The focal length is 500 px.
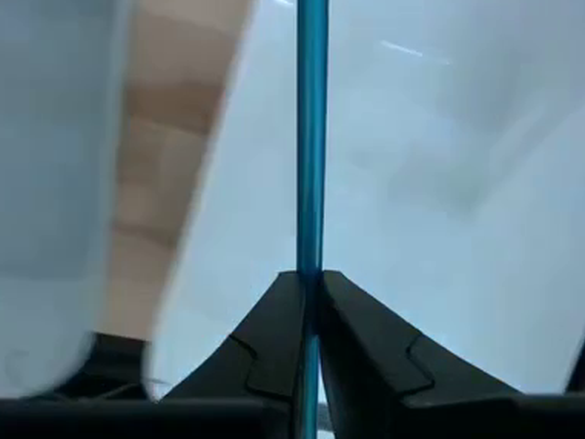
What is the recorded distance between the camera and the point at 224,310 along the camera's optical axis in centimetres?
22.8

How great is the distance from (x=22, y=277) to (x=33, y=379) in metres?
0.048

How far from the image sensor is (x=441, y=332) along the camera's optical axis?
0.239m

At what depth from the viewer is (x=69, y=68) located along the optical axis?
0.654 feet

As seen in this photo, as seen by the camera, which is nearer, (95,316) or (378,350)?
(378,350)

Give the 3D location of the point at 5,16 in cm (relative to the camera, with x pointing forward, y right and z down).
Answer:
(19.2, -11.3, -8.0)

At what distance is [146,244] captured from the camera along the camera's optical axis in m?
0.218

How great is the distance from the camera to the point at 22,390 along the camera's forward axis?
21.5 centimetres

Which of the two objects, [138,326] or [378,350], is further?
[138,326]

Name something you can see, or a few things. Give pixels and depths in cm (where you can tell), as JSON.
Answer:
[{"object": "white plastic tray", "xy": [475, 172], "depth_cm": 23.7}, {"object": "thin blue-handled brush", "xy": [313, 112]}]

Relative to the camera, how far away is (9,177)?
7.95 inches

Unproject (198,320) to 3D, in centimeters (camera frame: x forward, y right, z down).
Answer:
(22.6, -4.3, 4.6)

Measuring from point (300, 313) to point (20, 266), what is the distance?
0.553 ft

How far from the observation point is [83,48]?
0.652ft

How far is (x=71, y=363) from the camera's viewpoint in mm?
219

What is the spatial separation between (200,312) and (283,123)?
92 millimetres

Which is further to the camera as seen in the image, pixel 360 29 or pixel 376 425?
pixel 360 29

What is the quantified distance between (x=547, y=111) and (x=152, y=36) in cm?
18.2
